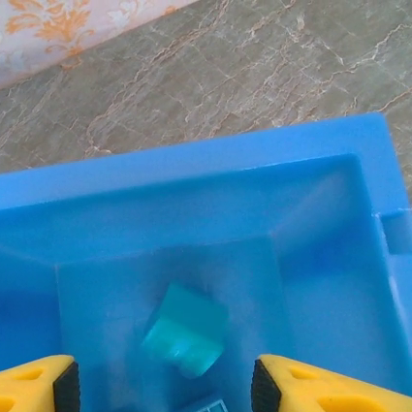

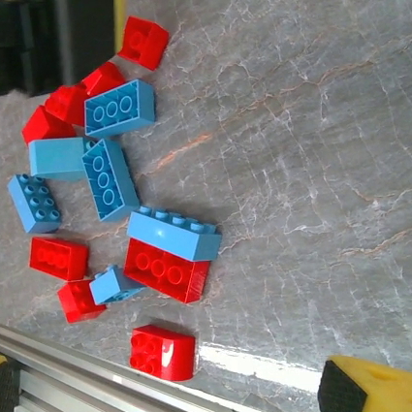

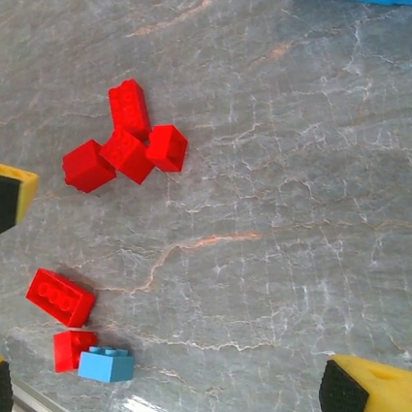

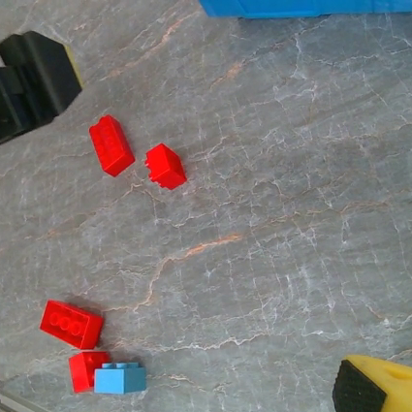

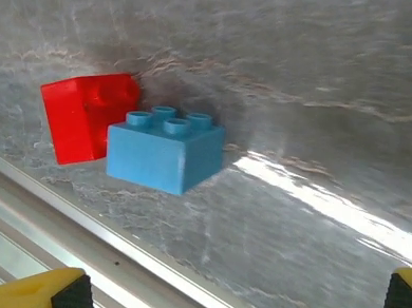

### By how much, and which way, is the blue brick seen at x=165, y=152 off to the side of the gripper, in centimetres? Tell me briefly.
2.4 cm to the left.

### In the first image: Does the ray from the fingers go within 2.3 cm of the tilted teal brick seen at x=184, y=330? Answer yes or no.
No.

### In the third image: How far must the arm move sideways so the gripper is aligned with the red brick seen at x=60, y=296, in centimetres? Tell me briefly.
Maybe 9.5 cm to the left.

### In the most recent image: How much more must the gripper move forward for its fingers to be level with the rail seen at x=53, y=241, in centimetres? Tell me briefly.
Approximately 10.0 cm.

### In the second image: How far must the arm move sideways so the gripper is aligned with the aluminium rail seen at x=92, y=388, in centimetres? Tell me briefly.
Roughly 6.8 cm to the left.

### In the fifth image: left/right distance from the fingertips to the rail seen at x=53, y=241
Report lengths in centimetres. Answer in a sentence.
I'd say 9.7 cm to the left.

